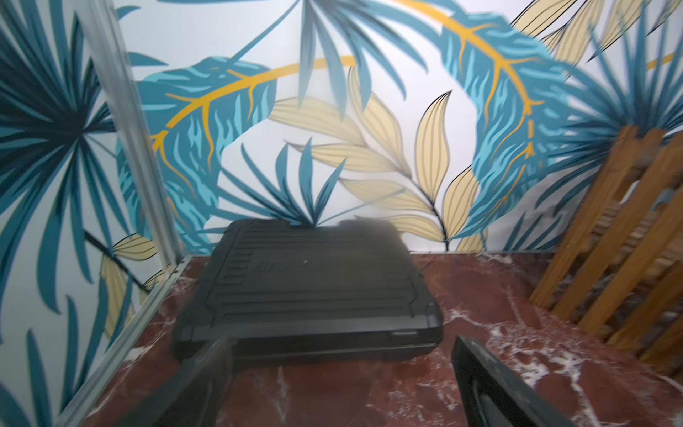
So how far away from us is the surface at (355, 214) in this picture in centimetres?
=> roughly 56.2 cm
Depth ordering question: the surface at (169, 241) in front of the surface at (609, 237) relative to the camera? True or false?
=> false
What's the camera's distance to the surface at (348, 112) in centimetres?
=> roughly 46.5 cm
Where along the depth axis is the surface at (126, 399), counting from the camera in centimetres?
=> roughly 29.3 cm
